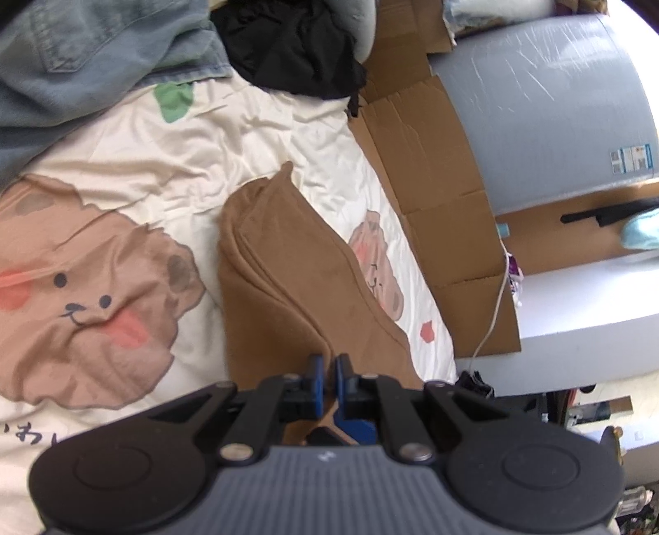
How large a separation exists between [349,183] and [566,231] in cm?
78.7

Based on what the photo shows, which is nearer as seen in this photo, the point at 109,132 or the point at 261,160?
the point at 109,132

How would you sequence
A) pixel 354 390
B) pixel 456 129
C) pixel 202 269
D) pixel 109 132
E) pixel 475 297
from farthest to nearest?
pixel 475 297 → pixel 456 129 → pixel 202 269 → pixel 109 132 → pixel 354 390

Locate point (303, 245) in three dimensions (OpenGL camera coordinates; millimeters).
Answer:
(-23, 61, -368)

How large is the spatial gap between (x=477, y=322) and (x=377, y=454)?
2.630 ft

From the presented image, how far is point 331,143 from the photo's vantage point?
48.3 centimetres

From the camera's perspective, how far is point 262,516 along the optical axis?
0.141ft

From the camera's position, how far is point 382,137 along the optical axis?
0.671 meters

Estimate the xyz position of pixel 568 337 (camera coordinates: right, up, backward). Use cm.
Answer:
(66.7, -11.1, -63.5)

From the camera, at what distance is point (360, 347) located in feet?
1.467

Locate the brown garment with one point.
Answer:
(288, 280)

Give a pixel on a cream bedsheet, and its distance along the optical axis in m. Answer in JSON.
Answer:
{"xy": [231, 136], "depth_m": 0.297}

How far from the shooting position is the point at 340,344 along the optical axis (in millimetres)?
413

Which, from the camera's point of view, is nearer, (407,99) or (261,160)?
(261,160)

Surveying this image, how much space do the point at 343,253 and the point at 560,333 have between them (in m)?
0.671

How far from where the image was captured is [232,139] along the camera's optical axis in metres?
0.301

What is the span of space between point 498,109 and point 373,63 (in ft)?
1.035

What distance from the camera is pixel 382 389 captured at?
95mm

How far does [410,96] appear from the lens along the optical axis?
1.923 feet
